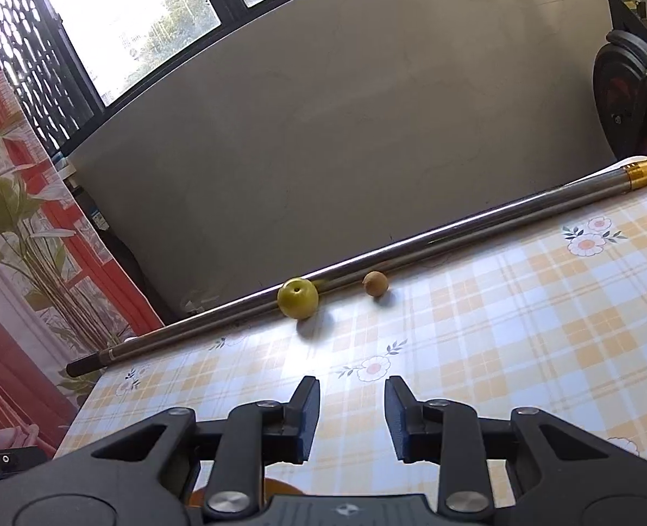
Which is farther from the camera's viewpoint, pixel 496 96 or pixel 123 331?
pixel 496 96

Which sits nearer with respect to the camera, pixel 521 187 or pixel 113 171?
pixel 521 187

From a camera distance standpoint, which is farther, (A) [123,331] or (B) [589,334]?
(A) [123,331]

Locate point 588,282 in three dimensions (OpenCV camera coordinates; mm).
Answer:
(227, 14, 297)

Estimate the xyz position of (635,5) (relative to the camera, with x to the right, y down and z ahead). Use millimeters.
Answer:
(750, -659, 620)

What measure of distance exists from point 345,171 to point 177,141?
660 mm

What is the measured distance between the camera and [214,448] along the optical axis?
0.086m

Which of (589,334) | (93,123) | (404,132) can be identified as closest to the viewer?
(589,334)

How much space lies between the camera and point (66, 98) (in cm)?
157.6

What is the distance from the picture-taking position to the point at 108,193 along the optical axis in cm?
159.8

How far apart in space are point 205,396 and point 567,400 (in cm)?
36.9

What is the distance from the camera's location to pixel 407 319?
38.1 cm

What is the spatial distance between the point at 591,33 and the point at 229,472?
5.201 ft

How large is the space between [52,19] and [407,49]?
62.91 inches

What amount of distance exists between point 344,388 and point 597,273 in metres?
0.250

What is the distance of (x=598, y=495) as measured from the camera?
4.6 centimetres

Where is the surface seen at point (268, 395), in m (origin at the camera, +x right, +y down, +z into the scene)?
(-0.055, 0.130, 0.384)

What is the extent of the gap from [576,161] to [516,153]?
24.9cm

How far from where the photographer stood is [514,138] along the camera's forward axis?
1.277 m

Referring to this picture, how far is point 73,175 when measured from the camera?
1560mm

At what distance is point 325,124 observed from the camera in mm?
1359

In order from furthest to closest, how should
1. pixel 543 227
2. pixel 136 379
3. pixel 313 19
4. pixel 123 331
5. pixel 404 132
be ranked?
pixel 404 132
pixel 313 19
pixel 123 331
pixel 136 379
pixel 543 227

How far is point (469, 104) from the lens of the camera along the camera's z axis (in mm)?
1247
